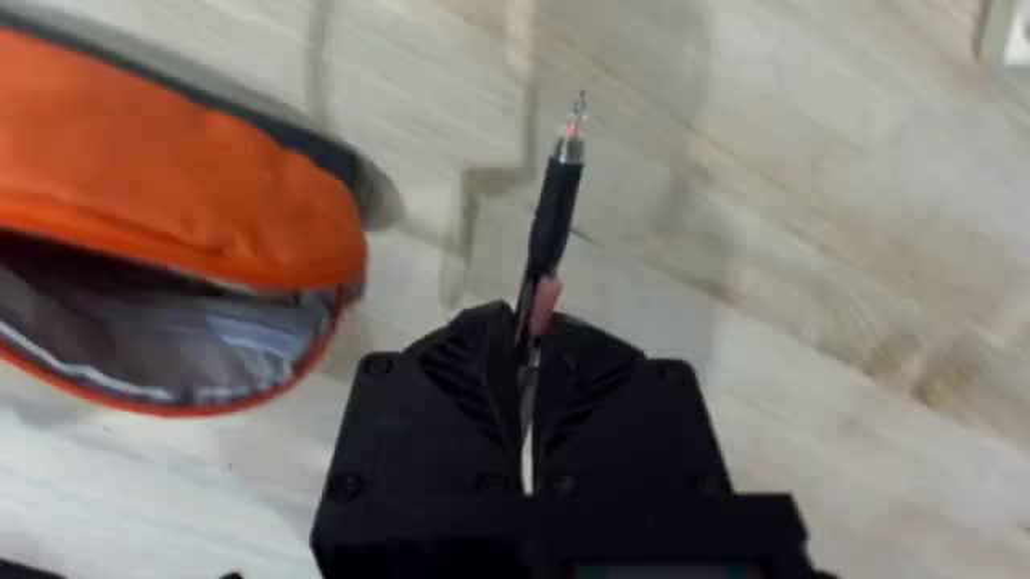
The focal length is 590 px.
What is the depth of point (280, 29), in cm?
23.1
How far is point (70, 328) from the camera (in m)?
0.22
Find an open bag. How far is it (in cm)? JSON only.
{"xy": [177, 177], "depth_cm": 18.6}
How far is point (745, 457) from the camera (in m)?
0.34
